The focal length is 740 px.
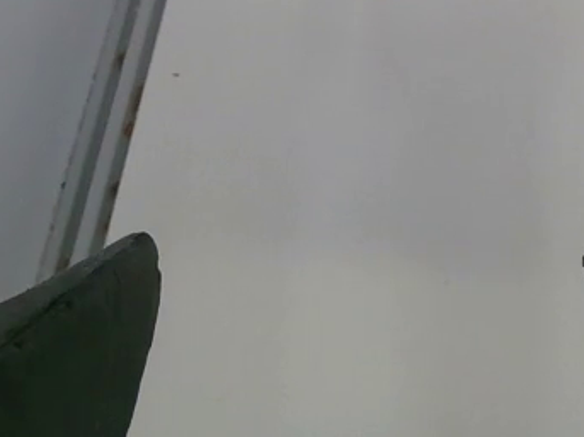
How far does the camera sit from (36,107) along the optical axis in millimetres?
466

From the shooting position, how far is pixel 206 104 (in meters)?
0.435

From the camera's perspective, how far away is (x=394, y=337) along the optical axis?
0.359 metres

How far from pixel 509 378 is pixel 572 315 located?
42 mm

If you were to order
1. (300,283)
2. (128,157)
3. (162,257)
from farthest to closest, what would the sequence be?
(128,157) > (162,257) > (300,283)

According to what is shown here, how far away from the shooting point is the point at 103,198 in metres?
0.454

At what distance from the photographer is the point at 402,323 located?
1.180ft

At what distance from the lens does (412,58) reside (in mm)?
408

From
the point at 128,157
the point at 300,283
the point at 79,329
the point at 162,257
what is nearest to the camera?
the point at 79,329

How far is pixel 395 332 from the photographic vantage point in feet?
1.179

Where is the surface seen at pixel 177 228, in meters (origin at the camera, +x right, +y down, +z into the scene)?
(-0.060, 0.005, 0.412)

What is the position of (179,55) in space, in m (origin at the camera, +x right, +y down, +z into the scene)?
(-0.067, -0.100, 0.453)

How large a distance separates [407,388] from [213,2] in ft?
0.866

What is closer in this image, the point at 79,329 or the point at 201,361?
the point at 79,329

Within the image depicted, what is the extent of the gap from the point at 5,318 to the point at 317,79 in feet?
1.099

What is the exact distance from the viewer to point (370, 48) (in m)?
0.418

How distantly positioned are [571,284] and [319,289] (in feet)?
0.408

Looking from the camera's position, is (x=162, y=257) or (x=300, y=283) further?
(x=162, y=257)

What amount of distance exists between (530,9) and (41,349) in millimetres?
366

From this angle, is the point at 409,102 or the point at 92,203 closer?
the point at 409,102

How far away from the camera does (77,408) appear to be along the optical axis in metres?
0.114

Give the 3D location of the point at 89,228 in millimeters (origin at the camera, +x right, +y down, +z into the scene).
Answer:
(-118, 5, 456)

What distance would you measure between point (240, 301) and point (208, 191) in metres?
0.067
